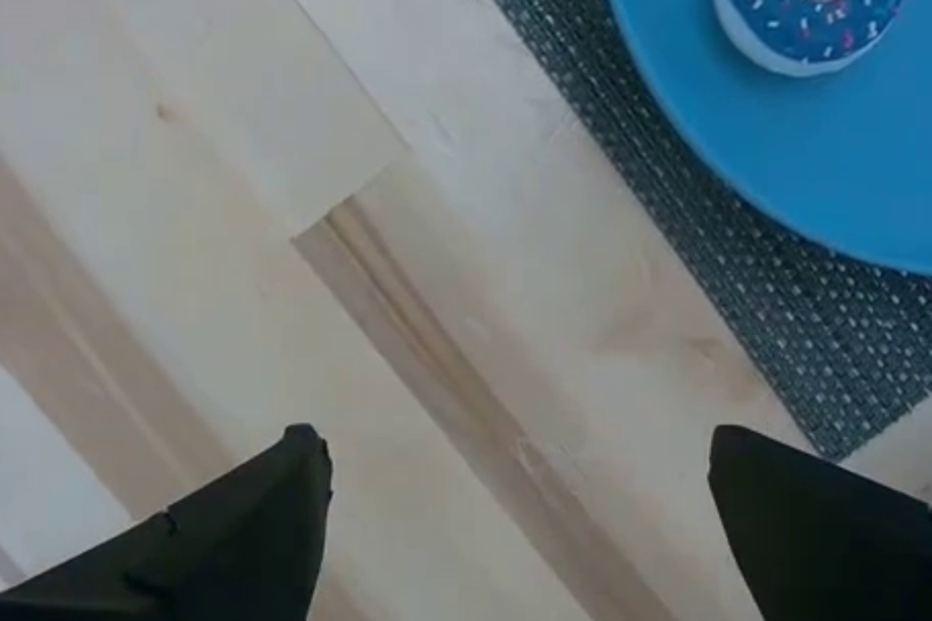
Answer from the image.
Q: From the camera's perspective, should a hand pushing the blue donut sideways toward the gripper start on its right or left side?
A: right
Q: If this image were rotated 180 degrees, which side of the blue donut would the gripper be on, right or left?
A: right
